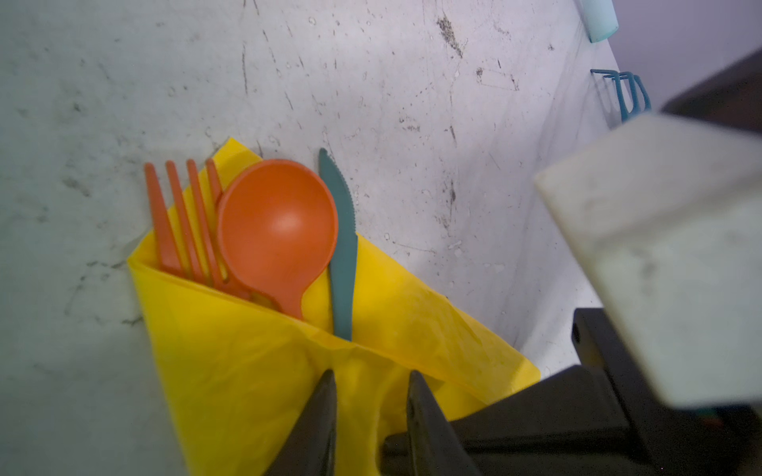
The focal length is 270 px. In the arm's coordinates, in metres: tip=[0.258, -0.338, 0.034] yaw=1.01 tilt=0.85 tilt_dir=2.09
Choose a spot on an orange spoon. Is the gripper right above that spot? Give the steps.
Orange spoon: pixel (276, 210)
Going straight down, the gripper lands at: (358, 382)
Gap right in the image ≈ -0.036 m
Gap up in the image ≈ 0.057 m
Image right, in the arm's axes = (cos(yaw), sin(yaw)) = (cos(1.01), sin(1.01)) = (0.532, 0.847)
Image up, in the arm's axes = (-sin(yaw), cos(yaw)) = (-0.847, 0.532)
Move = gap right × image right + gap up × image up = -0.036 × (0.532, 0.847) + 0.057 × (-0.847, 0.532) = (-0.067, 0.000) m
New position = tip + move = (0.258, -0.338) + (-0.067, 0.000) = (0.191, -0.338) m
Distance to move = √((-0.067)² + 0.000²) = 0.067 m
Lined up (within 0.02 m)? 0.067 ≥ 0.02, so no
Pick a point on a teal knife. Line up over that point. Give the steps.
Teal knife: pixel (342, 268)
Going straight down, the gripper lands at: (358, 382)
Gap right in the image ≈ -0.007 m
Gap up in the image ≈ 0.041 m
Image right, in the arm's axes = (cos(yaw), sin(yaw)) = (cos(1.01), sin(1.01)) = (0.532, 0.847)
Image up, in the arm's axes = (-sin(yaw), cos(yaw)) = (-0.847, 0.532)
Move = gap right × image right + gap up × image up = -0.007 × (0.532, 0.847) + 0.041 × (-0.847, 0.532) = (-0.038, 0.016) m
New position = tip + move = (0.258, -0.338) + (-0.038, 0.016) = (0.220, -0.322) m
Distance to move = √((-0.038)² + 0.016²) = 0.041 m
Lined up before moving (within 0.02 m)? 0.041 ≥ 0.02, so no
